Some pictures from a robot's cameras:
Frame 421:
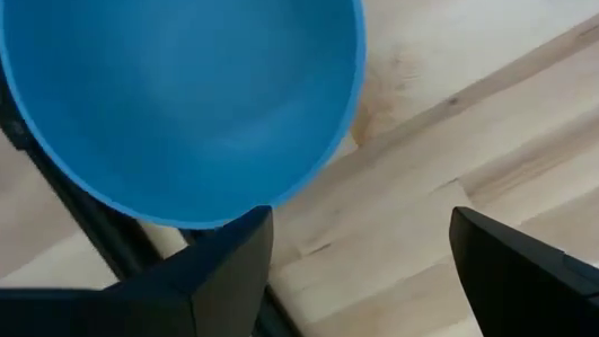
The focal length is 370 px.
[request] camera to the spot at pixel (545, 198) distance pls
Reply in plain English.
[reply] The spot at pixel (545, 198) has a depth from the camera of 20.2 cm.
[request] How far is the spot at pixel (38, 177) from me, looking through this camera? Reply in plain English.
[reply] The camera depth at the spot at pixel (38, 177) is 24.8 cm.
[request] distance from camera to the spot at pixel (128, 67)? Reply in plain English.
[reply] Looking through the camera, the spot at pixel (128, 67) is about 21.4 cm away.
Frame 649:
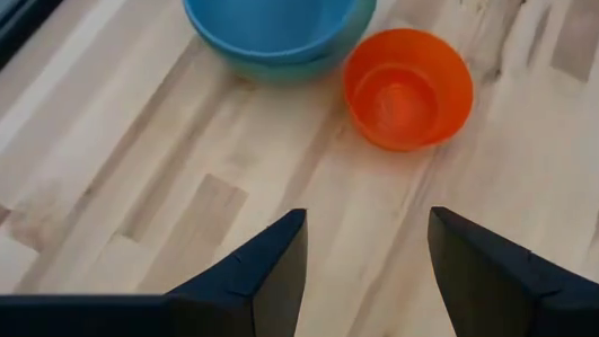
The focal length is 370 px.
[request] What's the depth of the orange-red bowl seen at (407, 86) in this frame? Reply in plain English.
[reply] The z-distance from the camera to the orange-red bowl seen at (407, 86) is 35.9 cm.
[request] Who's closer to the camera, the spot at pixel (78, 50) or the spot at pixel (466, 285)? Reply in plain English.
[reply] Comparing the spot at pixel (78, 50) with the spot at pixel (466, 285), the nearer to the camera is the spot at pixel (466, 285).
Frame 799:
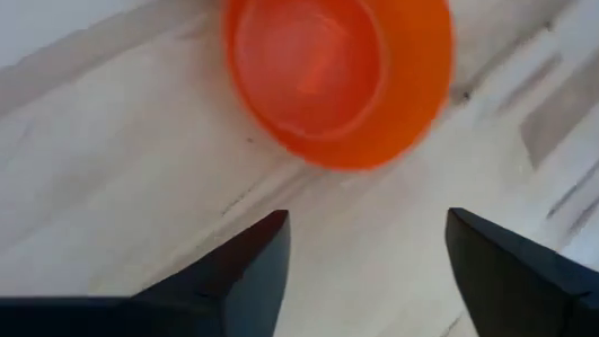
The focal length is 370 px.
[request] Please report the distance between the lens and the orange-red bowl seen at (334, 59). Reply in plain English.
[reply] The orange-red bowl seen at (334, 59) has a depth from the camera of 20.0 cm.
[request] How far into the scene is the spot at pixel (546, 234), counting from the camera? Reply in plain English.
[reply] The spot at pixel (546, 234) appears at a camera distance of 28.2 cm.
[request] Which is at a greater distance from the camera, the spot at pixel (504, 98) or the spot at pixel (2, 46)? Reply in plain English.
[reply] Checking the spot at pixel (504, 98) against the spot at pixel (2, 46), the farther from the camera turns out to be the spot at pixel (504, 98).
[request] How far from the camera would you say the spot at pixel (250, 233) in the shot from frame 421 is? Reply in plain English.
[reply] From where the picture was taken, the spot at pixel (250, 233) in the shot from frame 421 is about 8.5 cm away.
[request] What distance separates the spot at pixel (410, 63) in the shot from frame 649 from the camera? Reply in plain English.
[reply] The spot at pixel (410, 63) in the shot from frame 649 has a depth from the camera of 35.8 cm.
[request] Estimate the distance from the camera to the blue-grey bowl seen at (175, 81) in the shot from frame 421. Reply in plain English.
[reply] The camera depth at the blue-grey bowl seen at (175, 81) in the shot from frame 421 is 22.0 cm.
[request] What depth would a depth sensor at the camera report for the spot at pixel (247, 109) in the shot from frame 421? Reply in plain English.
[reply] Looking through the camera, the spot at pixel (247, 109) in the shot from frame 421 is about 21.7 cm away.
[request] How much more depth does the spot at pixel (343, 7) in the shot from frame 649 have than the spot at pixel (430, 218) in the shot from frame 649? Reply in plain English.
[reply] Along the optical axis, the spot at pixel (343, 7) in the shot from frame 649 is offset behind the spot at pixel (430, 218) in the shot from frame 649 by 22.6 cm.
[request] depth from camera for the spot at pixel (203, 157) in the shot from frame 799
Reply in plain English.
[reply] Along the camera's viewing axis, the spot at pixel (203, 157) in the shot from frame 799 is 18.5 cm out.
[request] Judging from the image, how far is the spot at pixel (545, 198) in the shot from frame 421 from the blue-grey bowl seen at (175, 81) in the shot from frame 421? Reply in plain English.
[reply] The actual distance between the spot at pixel (545, 198) in the shot from frame 421 and the blue-grey bowl seen at (175, 81) in the shot from frame 421 is close to 22.7 cm.
